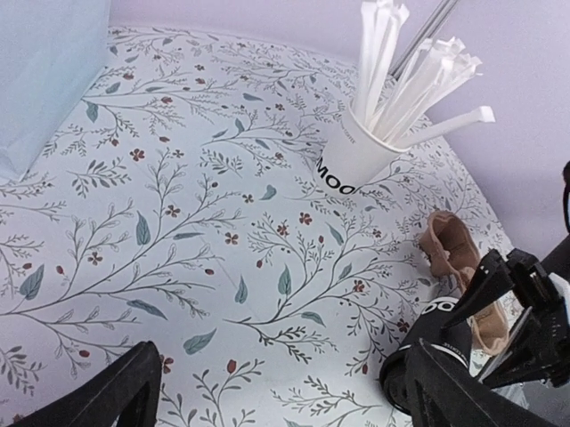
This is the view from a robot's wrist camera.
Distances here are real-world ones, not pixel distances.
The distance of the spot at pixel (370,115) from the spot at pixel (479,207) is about 46 centimeters.
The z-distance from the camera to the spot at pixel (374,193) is 42 centimeters.
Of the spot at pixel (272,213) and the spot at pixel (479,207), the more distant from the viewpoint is the spot at pixel (479,207).
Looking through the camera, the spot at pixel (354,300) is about 31 centimeters away.
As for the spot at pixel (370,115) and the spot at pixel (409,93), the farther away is the spot at pixel (370,115).
